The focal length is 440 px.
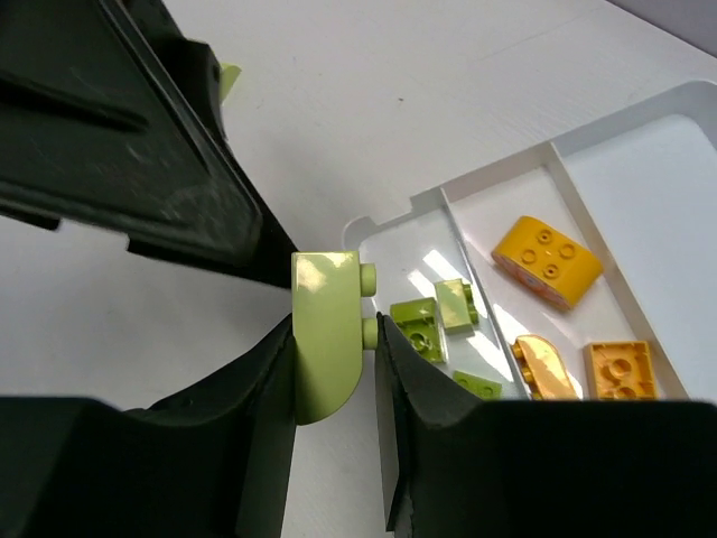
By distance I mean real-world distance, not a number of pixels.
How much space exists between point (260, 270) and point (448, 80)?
27.7cm

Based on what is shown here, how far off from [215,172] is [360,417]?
0.256 m

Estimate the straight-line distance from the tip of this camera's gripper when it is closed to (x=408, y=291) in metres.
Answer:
0.187

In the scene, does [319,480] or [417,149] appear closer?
[319,480]

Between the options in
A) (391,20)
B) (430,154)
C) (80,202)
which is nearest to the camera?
(80,202)

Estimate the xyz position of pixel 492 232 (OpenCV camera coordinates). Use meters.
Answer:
(0.099, -0.032, 0.325)

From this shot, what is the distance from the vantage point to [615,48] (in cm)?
33.6

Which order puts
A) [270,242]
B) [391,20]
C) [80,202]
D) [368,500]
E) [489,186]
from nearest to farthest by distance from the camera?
1. [80,202]
2. [270,242]
3. [368,500]
4. [489,186]
5. [391,20]

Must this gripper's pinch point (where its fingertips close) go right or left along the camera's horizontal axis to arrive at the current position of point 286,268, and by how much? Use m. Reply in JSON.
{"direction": "left", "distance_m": 0.024}

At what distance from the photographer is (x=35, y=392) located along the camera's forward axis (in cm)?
41.0

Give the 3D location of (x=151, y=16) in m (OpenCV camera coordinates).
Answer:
(-0.080, -0.100, 0.168)

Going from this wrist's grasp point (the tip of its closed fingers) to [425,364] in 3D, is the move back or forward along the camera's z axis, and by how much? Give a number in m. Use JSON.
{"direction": "back", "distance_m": 0.049}

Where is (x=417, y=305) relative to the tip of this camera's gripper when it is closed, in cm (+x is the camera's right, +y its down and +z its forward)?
(4.7, 0.4, 15.9)

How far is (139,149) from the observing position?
0.097 meters

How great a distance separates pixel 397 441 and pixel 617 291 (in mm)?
267

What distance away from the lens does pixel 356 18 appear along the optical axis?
419 millimetres

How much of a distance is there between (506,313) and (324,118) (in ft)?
0.771

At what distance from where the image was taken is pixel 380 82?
15.40 inches

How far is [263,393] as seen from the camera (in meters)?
0.082

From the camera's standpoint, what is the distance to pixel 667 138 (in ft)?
1.006

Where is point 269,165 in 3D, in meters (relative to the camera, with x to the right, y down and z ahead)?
(-0.082, -0.101, 0.402)

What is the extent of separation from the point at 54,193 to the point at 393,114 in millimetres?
325

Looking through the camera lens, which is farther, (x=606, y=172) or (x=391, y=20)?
(x=391, y=20)

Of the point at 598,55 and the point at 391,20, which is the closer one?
the point at 598,55

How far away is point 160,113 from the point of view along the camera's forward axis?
0.323ft

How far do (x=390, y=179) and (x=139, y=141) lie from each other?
280 millimetres

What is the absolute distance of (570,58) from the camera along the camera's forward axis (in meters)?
0.345
